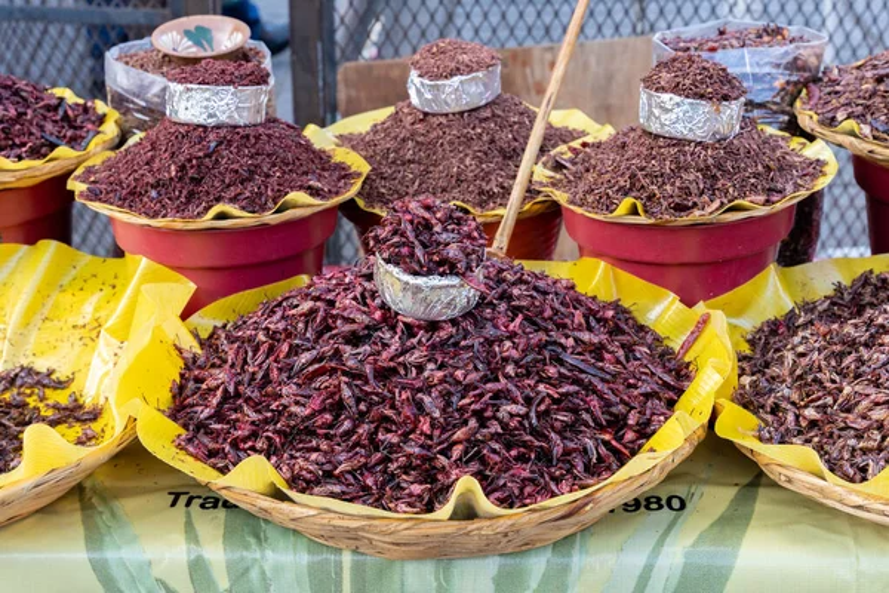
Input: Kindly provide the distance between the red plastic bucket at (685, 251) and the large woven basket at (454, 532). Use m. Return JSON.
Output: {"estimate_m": 0.5}
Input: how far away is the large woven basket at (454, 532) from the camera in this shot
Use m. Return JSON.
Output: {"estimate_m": 1.2}
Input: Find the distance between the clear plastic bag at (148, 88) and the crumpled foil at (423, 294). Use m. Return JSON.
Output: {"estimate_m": 0.8}
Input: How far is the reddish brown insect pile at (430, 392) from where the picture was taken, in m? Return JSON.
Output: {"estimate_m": 1.2}
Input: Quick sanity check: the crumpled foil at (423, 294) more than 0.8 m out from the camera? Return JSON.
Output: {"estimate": true}
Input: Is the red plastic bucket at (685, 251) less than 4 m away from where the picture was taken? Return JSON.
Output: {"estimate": true}
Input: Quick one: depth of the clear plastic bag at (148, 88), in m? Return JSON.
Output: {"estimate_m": 1.9}
